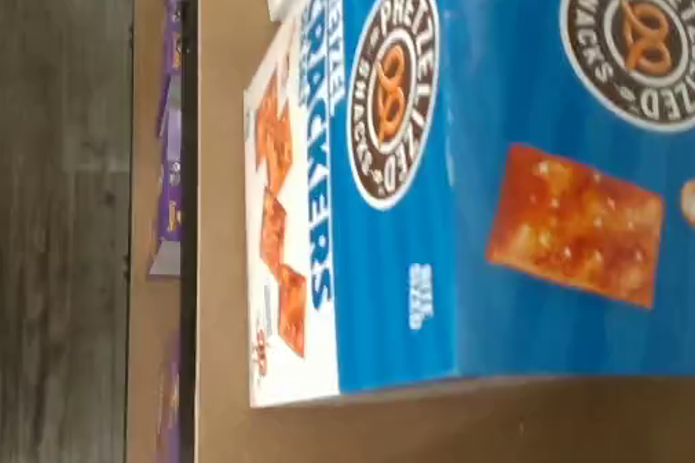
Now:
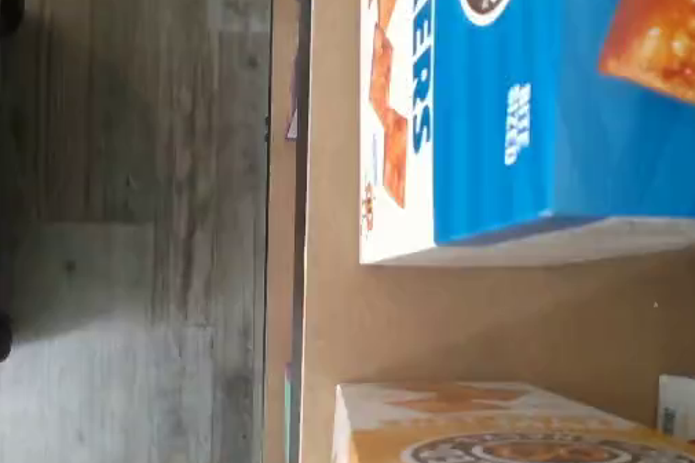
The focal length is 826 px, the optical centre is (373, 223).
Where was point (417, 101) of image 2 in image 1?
[316, 263]
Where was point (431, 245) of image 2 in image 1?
[334, 393]
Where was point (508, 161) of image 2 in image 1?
[413, 326]
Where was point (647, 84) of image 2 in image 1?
[522, 269]
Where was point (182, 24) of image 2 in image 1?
[36, 164]
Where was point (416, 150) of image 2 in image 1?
[316, 307]
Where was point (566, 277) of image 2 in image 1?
[442, 409]
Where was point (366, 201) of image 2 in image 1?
[258, 347]
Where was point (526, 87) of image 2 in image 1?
[426, 267]
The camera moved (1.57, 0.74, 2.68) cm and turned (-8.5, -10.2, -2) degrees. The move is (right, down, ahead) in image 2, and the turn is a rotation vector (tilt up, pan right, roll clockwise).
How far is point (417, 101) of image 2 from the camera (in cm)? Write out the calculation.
Match in image 1: (316, 263)
Lens distortion: small
With the camera's turn undone = (316, 263) rotated by (8.5, 10.2, 2) degrees = (465, 140)
Disparity in x = 465 - 417 = 48 px
Pixels from centre = 465 - 373 = 92 px
Depth = (focal length * move right - pixels from centre * move ahead) / disparity = (826 * 1.57 - 92 * 2.68) / 48 = (1296.82 - 246.56) / 48 = 1050.26 / 48 = 21.9 cm
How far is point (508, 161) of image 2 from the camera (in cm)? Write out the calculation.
Match in image 1: (413, 326)
Lens distortion: small
With the camera's turn undone = (413, 326) rotated by (8.5, 10.2, 2) degrees = (561, 208)
Disparity in x = 561 - 508 = 53 px
Pixels from centre = 561 - 373 = 188 px
Depth = (focal length * move right - pixels from centre * move ahead) / disparity = (826 * 1.57 - 188 * 2.68) / 53 = (1296.82 - 503.84) / 53 = 792.98 / 53 = 15.0 cm
